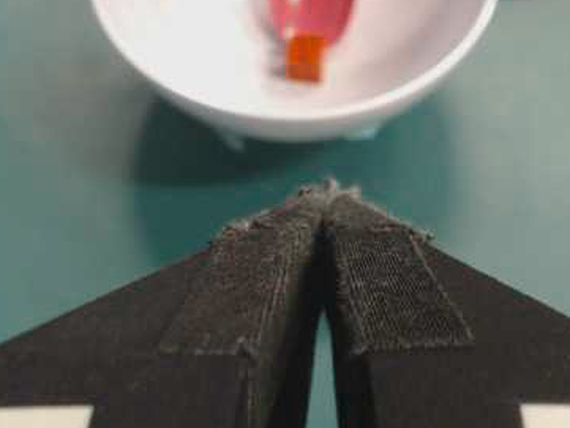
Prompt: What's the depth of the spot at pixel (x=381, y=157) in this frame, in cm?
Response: 35.3 centimeters or so.

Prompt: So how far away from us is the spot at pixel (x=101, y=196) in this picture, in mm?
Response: Estimated at 347 millimeters.

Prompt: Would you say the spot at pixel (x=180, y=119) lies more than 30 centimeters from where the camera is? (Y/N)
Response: Y

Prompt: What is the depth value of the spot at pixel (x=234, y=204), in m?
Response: The depth is 0.344 meters.

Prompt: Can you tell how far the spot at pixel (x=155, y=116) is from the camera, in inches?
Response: The camera is 14.3 inches from the spot at pixel (x=155, y=116).

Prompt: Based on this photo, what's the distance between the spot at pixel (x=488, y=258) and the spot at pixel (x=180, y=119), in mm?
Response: Around 120 millimeters.

